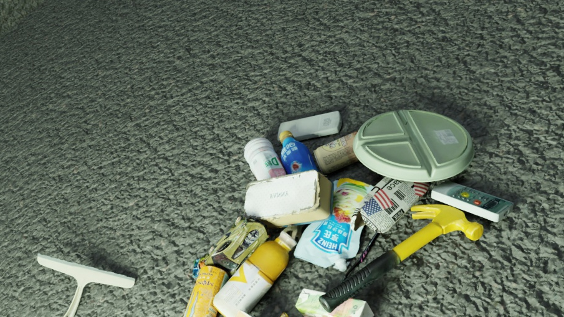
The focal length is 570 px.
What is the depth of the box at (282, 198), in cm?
108.2
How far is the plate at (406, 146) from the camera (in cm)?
108.9
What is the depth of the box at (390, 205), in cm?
103.5
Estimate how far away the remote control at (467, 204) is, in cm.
100.4
